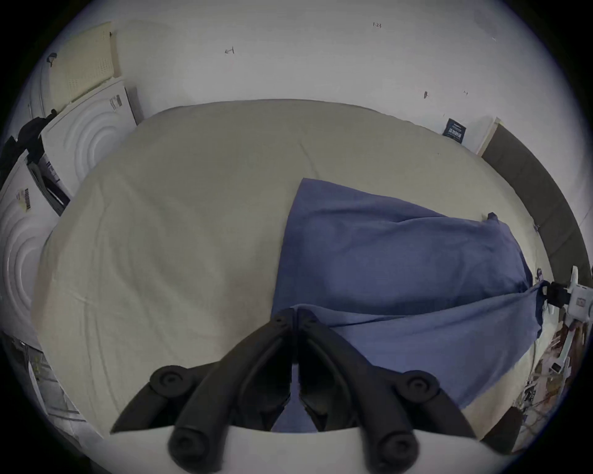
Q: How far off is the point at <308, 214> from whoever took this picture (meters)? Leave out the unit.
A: 0.201
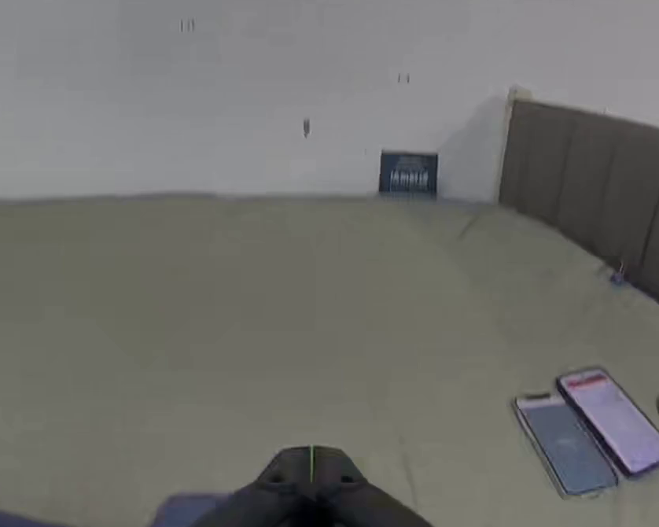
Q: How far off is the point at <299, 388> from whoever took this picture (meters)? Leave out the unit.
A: 0.478
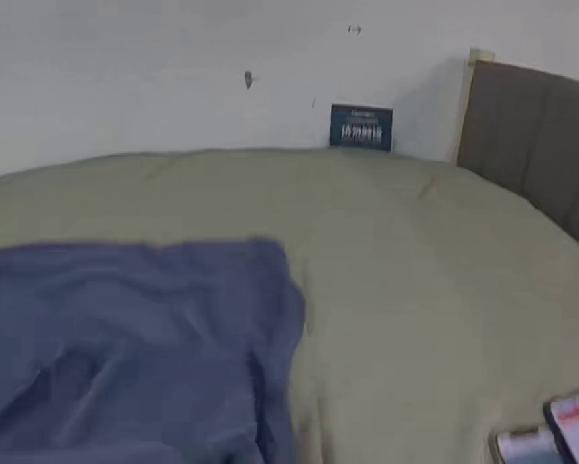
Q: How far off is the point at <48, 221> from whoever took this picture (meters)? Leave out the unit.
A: 0.550
